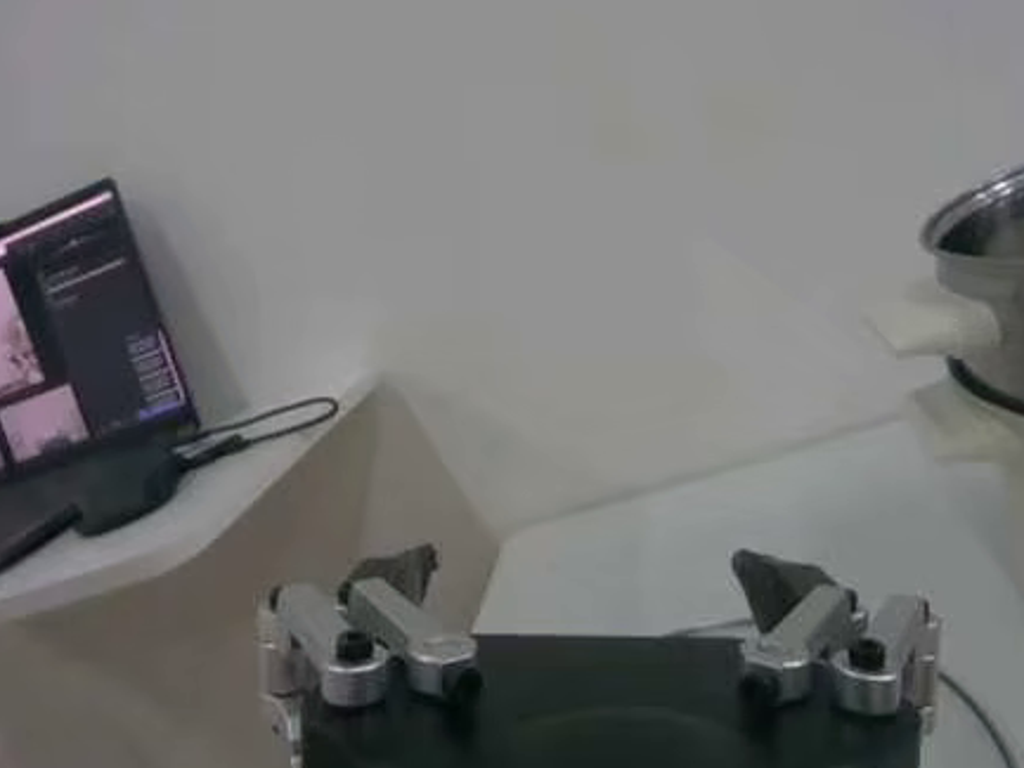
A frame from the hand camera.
Prompt: How far is the laptop located at (x=13, y=334) away from the handle located at (x=930, y=324)? No need to be exact.
Response: around 82cm

Prompt: How broad is the handle located at (x=930, y=324)? No need to be exact.
Response: around 6cm

Prompt: In this image, which is closer: the handle located at (x=930, y=324) or the laptop?
Response: the handle

